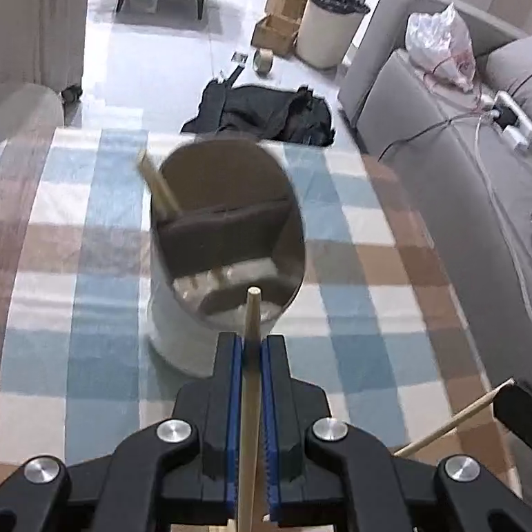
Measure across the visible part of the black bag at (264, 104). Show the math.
Actual size ≈ 35.6 cm
Edge pixels: (201, 98), (329, 111)
Size in pixels = √((329 - 201)² + (111 - 98)²) = 129 px
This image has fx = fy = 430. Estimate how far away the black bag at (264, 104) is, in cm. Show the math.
Distance = focal length × actual size / size in pixels = 430 × 35.6 / 129 = 118.7 cm
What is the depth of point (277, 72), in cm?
142.8
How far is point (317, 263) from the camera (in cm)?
47.8
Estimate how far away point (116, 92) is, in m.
1.167
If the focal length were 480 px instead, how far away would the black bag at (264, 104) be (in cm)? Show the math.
Distance = focal length × actual size / size in pixels = 480 × 35.6 / 129 = 132.5 cm
